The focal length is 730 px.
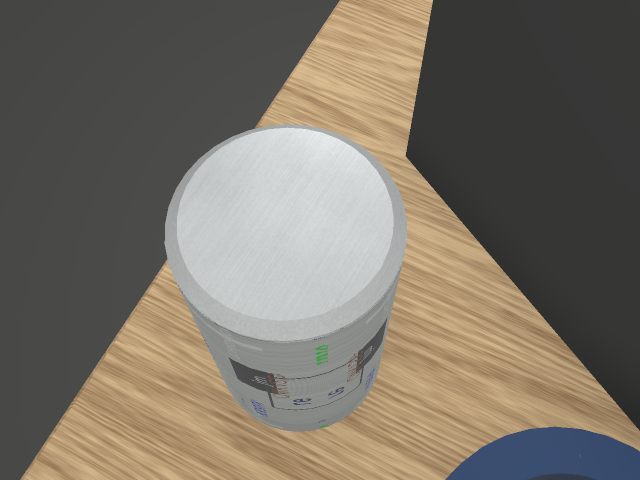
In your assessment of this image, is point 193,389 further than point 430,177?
No

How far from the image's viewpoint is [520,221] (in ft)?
0.93

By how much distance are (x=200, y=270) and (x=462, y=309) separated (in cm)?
15.6

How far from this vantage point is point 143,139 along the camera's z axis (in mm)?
1265

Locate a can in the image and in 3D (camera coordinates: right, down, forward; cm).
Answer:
(290, 268), at (-0.8, 0.7, 18.7)

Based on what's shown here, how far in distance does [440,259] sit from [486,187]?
0.144 feet

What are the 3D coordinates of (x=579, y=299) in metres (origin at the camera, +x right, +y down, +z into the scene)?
(0.098, 0.023, 0.275)

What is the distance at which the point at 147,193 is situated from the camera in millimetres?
1217

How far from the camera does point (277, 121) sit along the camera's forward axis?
355 mm

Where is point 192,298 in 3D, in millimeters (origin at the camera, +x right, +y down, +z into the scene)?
(-33, 15, 188)

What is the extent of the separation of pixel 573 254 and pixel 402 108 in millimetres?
129

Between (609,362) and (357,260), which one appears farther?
(609,362)

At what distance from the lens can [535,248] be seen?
28.4 centimetres

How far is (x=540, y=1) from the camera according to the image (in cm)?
20.7

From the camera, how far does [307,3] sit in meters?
1.40

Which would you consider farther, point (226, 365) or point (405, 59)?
point (405, 59)

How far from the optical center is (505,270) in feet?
1.04

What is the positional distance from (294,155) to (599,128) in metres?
0.09
